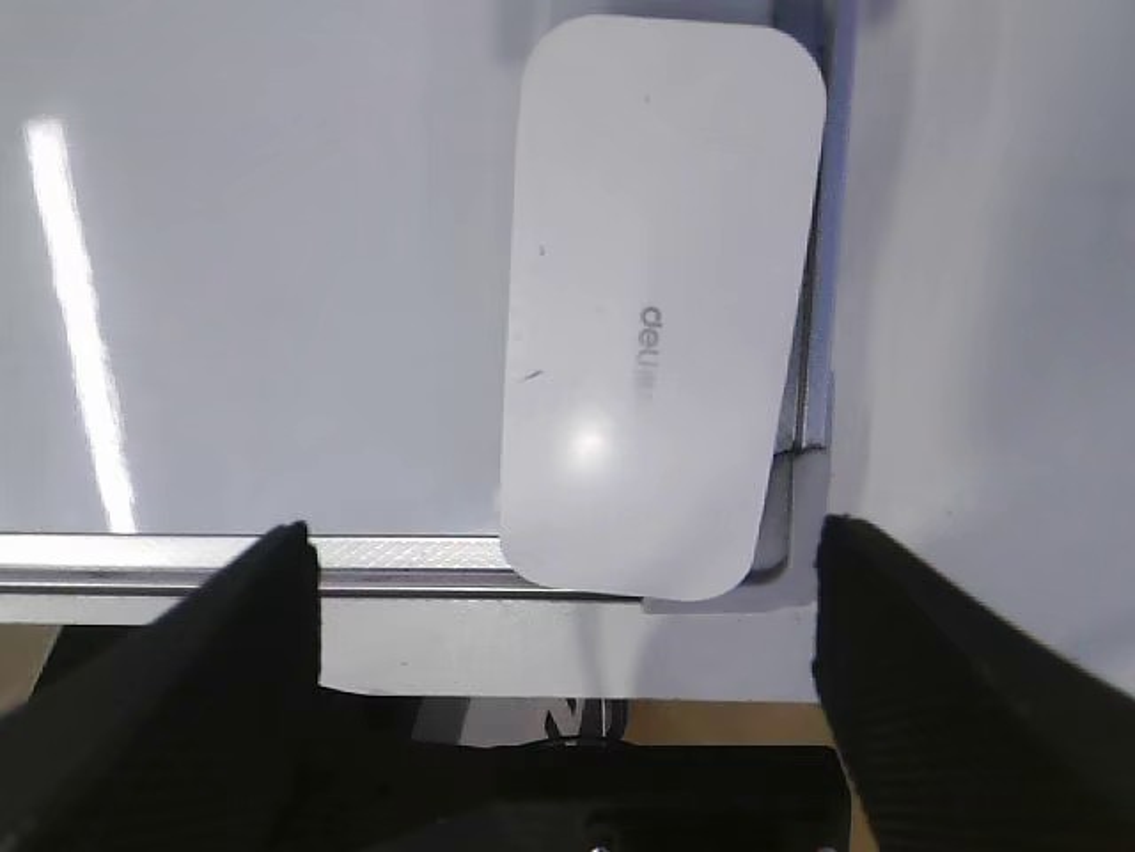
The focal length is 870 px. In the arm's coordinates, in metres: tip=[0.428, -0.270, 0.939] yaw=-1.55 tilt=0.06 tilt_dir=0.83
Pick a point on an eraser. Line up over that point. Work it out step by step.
Eraser: pixel (655, 311)
Going straight down, the gripper lands at: (573, 369)
Gap right in the image ~ 0.018 m
Gap up in the image ~ 0.013 m
Image right, in the arm's axes = (cos(yaw), sin(yaw)) = (cos(-1.55), sin(-1.55)) = (0.021, -1.000)
Image up, in the arm's axes = (-sin(yaw), cos(yaw)) = (1.000, 0.021)
Move = gap right * image right + gap up * image up = 0.018 * (0.021, -1.000) + 0.013 * (1.000, 0.021) = (0.013, -0.018) m
Target = tip + move = (0.428, -0.270) + (0.013, -0.018) = (0.441, -0.288) m
Length of the move = sqrt(0.013**2 + (-0.018)**2) = 0.022 m
Already lined up (within 0.02 m)? 0.022 >= 0.02, so no
